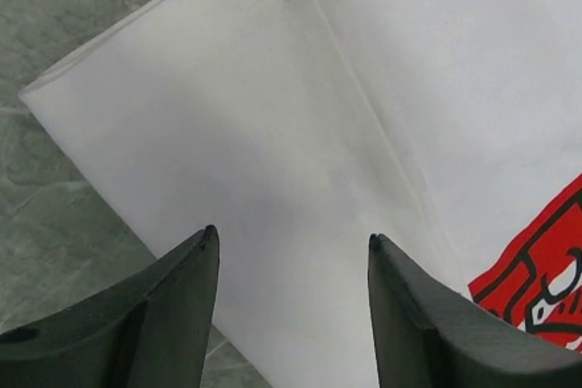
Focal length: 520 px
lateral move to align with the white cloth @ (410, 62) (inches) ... 2.0 to the right
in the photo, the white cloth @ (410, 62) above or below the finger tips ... above
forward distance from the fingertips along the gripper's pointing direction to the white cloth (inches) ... 4.7
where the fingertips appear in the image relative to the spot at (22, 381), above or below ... above
